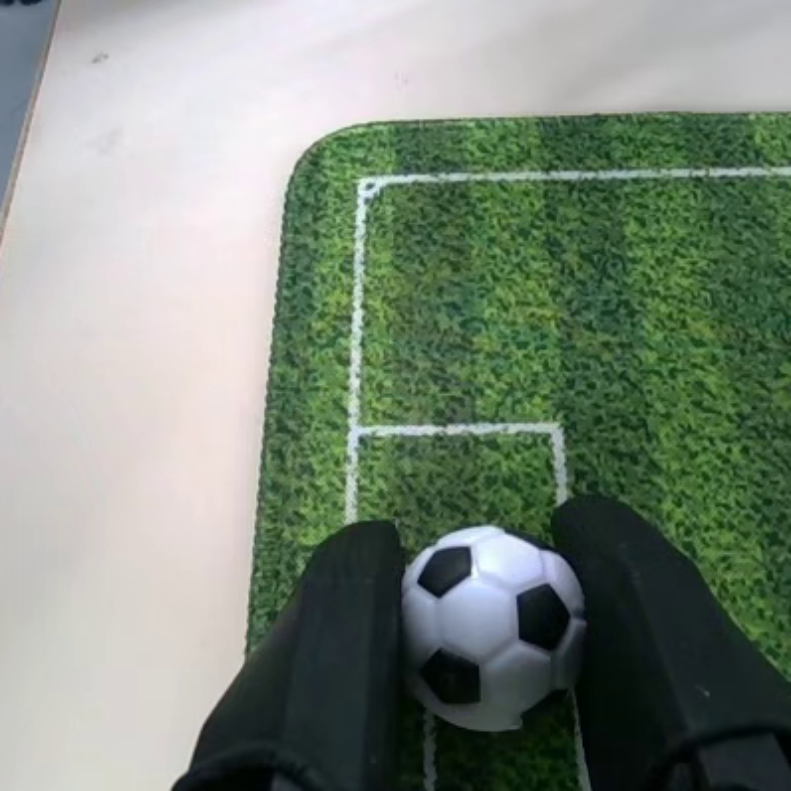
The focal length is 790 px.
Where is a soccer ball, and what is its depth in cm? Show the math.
Position in the image: (493, 625)
Edge pixels: (493, 527), (493, 732)
Size in the image = 732 − 527 = 205 px
Actual size ≈ 2.2 cm
Depth = focal length × actual size / size in the image = 790 × 2.2 / 205 = 8.5 cm
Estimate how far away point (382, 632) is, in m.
0.073
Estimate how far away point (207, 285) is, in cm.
12.7
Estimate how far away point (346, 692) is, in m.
0.065
